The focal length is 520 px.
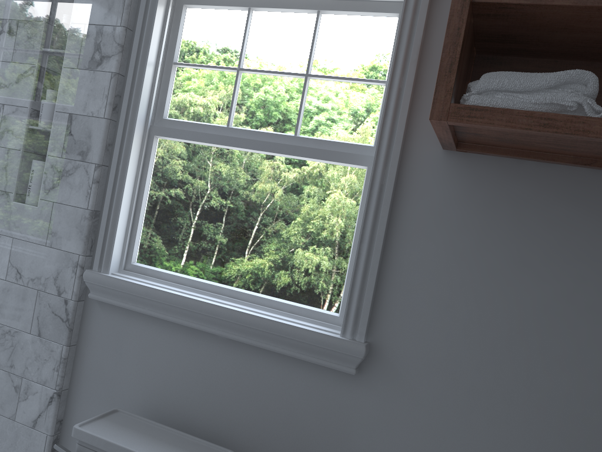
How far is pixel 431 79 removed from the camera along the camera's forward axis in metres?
1.48

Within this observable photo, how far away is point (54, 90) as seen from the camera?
4.83 m

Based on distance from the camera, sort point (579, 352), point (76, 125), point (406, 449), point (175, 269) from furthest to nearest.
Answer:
point (175, 269) > point (76, 125) > point (406, 449) > point (579, 352)

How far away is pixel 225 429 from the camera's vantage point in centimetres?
165

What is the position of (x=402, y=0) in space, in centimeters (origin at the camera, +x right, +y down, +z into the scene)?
(30, -67, 155)

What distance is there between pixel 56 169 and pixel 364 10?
12.4 feet

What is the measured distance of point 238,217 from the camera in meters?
14.0

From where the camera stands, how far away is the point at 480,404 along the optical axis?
1399 millimetres

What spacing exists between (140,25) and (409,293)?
1280mm

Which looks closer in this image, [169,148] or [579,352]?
[579,352]

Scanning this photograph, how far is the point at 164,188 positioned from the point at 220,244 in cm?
211

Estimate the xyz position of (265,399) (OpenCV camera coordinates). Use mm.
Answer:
(-110, 537, 1610)

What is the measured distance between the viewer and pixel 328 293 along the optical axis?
1364 cm

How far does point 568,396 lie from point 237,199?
42.6 ft

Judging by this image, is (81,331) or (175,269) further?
(175,269)

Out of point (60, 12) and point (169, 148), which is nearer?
point (60, 12)

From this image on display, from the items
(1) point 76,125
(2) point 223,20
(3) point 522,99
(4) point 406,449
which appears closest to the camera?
(3) point 522,99

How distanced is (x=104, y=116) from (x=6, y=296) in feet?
9.21

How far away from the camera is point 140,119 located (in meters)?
1.81

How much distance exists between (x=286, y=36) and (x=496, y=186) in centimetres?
1443

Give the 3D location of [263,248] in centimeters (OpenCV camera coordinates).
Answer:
(-101, 59, 1389)

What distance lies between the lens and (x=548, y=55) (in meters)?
1.34

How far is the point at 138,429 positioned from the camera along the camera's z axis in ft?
5.22
